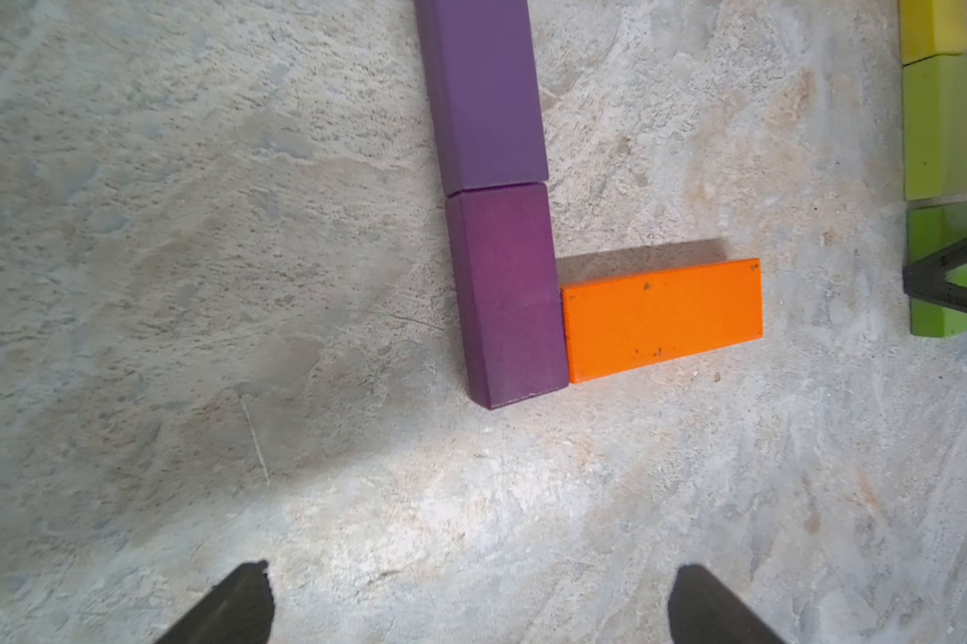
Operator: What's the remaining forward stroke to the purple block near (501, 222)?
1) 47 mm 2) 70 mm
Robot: 2)
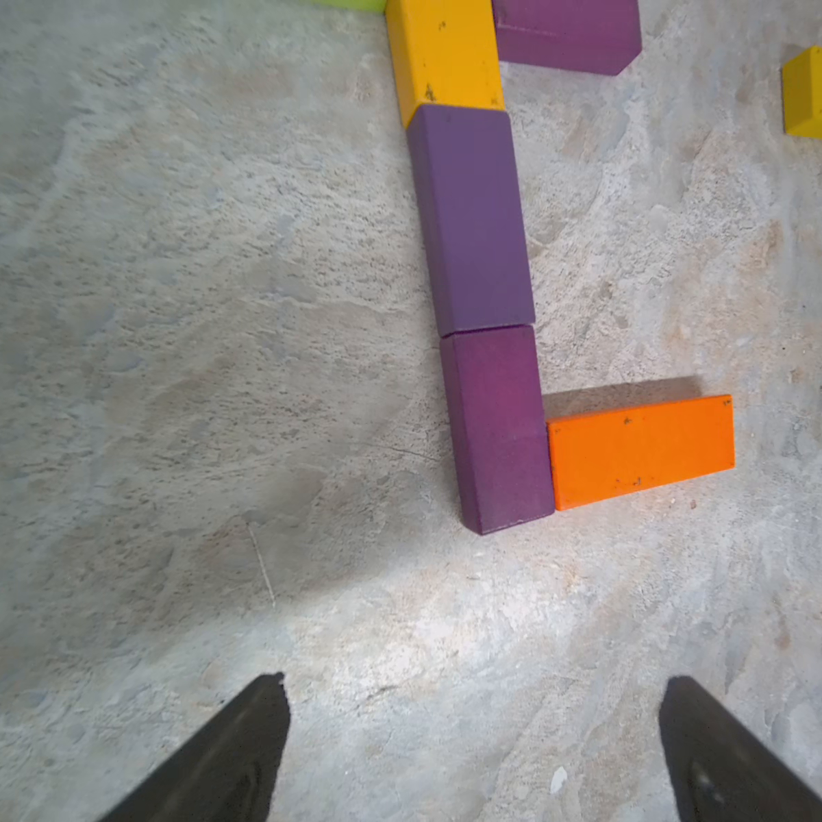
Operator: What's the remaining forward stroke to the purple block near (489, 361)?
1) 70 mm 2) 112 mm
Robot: 1)
